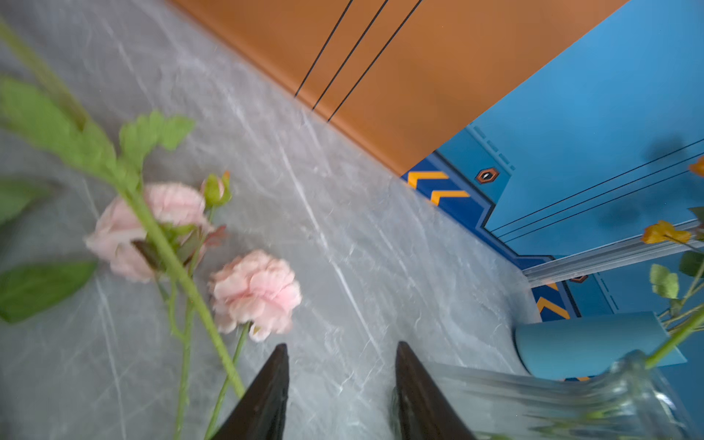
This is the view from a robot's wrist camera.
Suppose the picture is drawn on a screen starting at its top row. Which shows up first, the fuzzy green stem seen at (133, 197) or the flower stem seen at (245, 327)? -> The fuzzy green stem.
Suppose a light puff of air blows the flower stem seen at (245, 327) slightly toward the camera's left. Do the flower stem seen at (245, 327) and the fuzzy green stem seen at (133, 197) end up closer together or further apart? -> Closer together.
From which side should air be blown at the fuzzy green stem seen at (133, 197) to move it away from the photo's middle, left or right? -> Right.
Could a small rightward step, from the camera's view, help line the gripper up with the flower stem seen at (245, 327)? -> No.
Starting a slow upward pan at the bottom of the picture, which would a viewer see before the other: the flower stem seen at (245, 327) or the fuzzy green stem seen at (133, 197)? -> The flower stem.
